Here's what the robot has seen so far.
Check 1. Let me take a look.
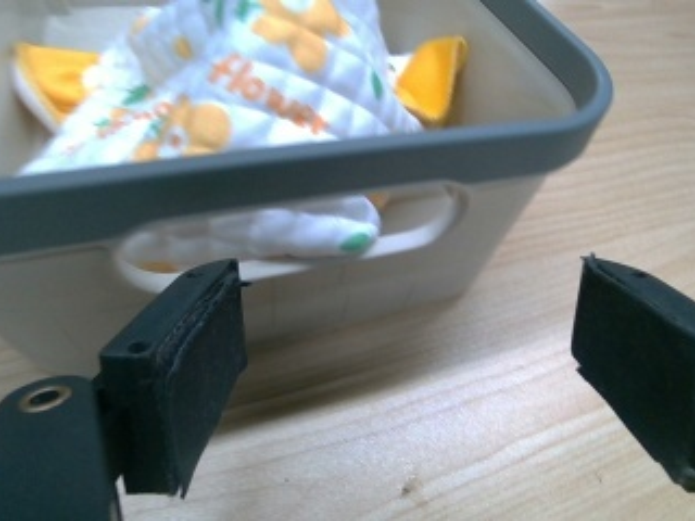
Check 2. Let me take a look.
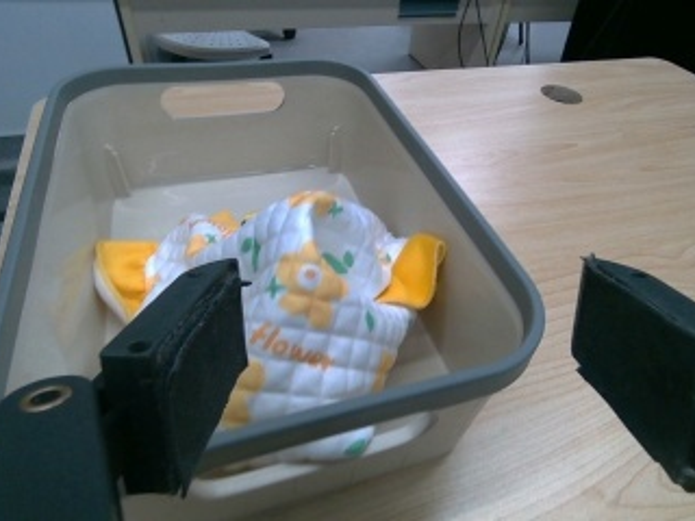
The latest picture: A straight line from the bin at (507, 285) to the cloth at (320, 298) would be 0.083 m long.
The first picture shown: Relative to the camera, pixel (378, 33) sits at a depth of 0.170 m.
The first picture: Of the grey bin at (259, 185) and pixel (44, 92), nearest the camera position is the grey bin at (259, 185).
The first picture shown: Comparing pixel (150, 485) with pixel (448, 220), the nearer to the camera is pixel (150, 485).
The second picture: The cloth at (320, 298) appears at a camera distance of 0.166 m.
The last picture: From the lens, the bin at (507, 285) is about 0.197 m away.
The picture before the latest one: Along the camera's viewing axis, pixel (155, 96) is 0.146 m out.
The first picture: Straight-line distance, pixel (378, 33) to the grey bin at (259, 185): 0.105 m.
